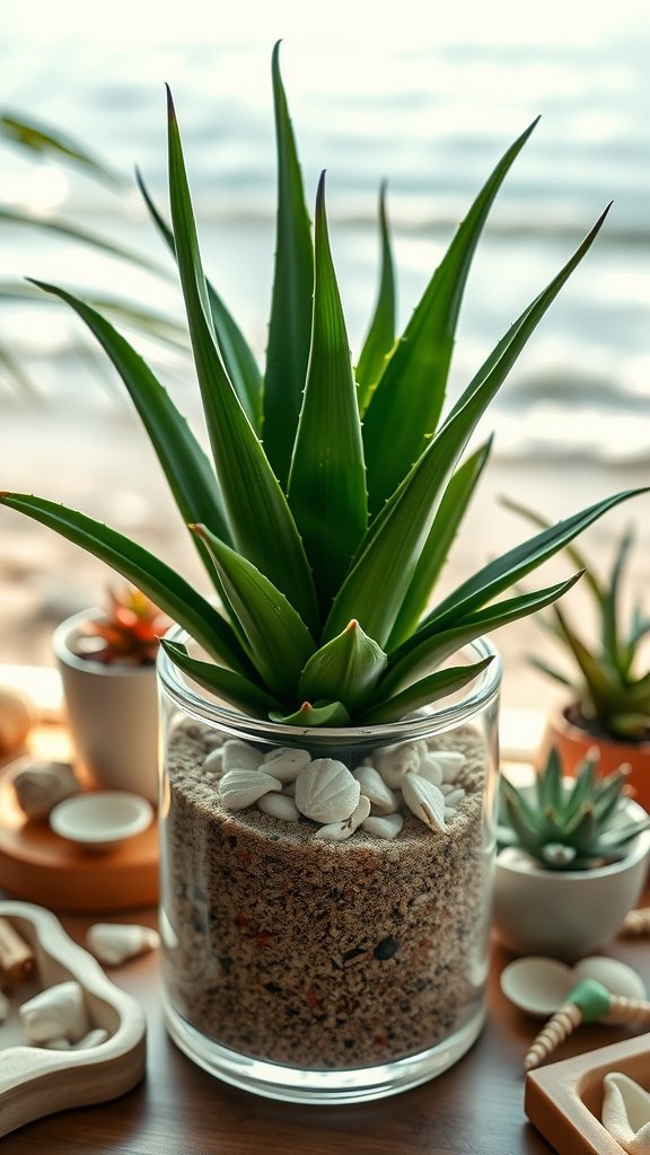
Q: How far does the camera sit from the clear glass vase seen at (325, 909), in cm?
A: Its depth is about 68.0 cm.
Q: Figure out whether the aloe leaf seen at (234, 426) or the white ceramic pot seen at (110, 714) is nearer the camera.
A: I'd say the aloe leaf.
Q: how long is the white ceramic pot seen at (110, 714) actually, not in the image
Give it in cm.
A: That's around 9.2 cm.
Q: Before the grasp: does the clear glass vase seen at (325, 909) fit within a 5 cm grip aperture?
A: No
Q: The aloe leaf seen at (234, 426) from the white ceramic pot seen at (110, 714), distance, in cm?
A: About 25.4 cm, straight-line.
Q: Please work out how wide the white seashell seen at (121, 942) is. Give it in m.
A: Just about 0.017 m.
